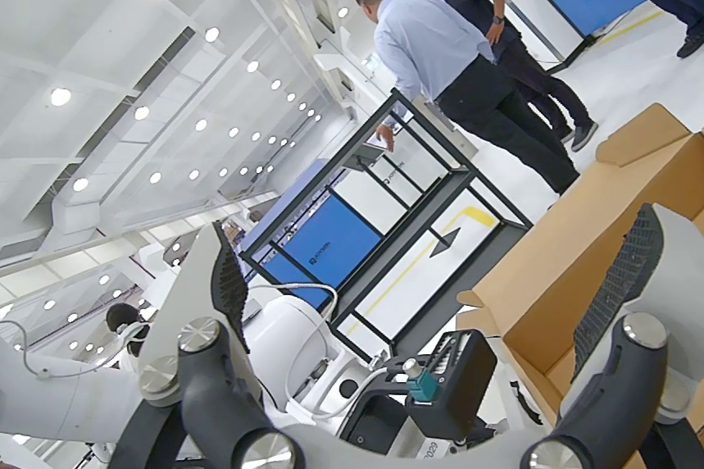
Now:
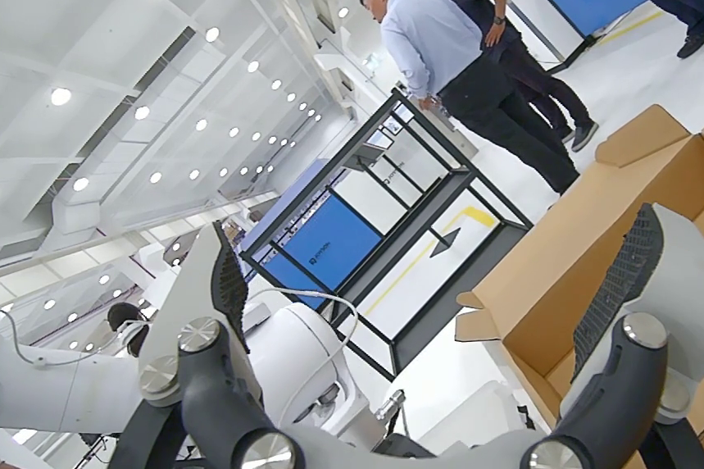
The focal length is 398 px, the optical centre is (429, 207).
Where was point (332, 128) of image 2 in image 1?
[332, 128]
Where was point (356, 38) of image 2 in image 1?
[355, 38]
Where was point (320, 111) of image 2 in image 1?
[319, 111]
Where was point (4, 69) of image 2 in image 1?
[4, 69]
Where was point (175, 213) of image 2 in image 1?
[175, 213]
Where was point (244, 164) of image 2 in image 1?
[244, 164]
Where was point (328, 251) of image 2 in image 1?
[327, 251]
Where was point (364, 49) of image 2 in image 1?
[363, 49]
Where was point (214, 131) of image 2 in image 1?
[214, 131]
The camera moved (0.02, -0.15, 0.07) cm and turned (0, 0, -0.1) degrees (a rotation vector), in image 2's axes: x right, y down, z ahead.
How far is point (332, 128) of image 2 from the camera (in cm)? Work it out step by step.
Match in image 1: (332, 128)
Lens distortion: small
With the camera's turn undone = (332, 128) rotated by (0, 0, 0.1) degrees = (332, 128)
Parallax in x = 332 − 332 = 0 px, too small to triangulate
Depth ≈ 598.2 cm
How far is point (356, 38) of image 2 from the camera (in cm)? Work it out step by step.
Match in image 1: (355, 38)
Lens distortion: small
With the camera's turn undone = (355, 38) rotated by (0, 0, 0.1) degrees = (355, 38)
Parallax in x = 355 − 356 = -1 px, too small to triangulate
Depth ≈ 613.7 cm
